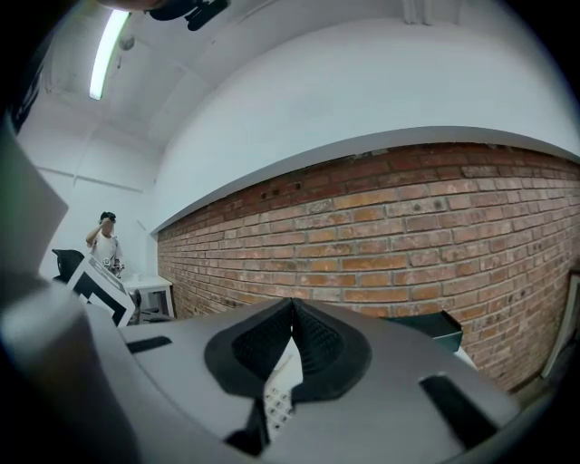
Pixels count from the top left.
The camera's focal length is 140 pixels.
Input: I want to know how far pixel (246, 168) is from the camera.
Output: Looks like 57.5 cm.
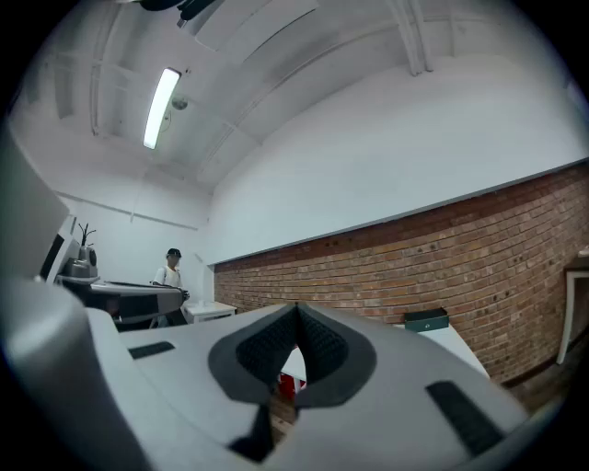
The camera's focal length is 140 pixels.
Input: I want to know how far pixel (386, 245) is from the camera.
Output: Looks like 85.1 cm.
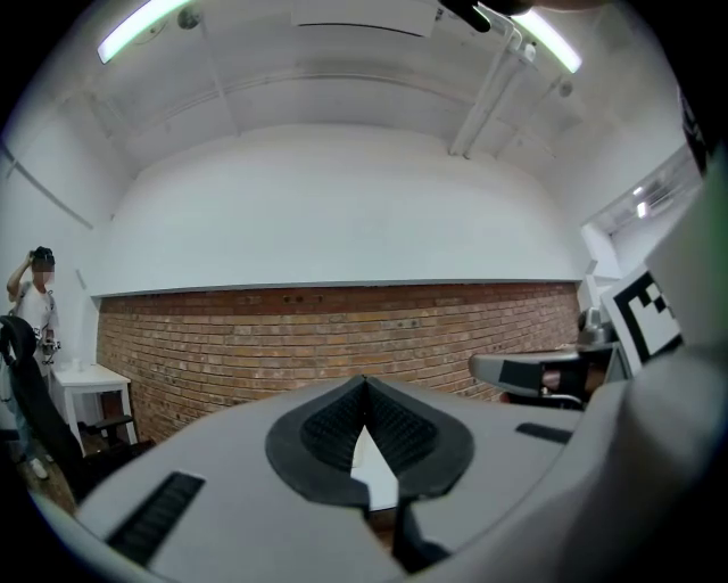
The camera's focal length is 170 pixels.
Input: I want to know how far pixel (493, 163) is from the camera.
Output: Looks like 152.4 cm.
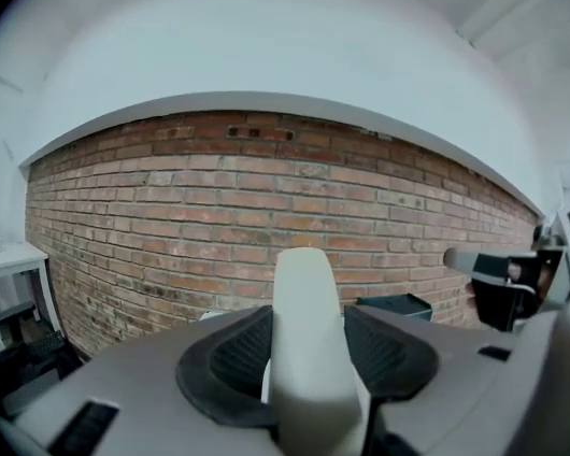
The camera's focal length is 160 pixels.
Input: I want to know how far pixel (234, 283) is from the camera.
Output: Looks like 53.6 cm.
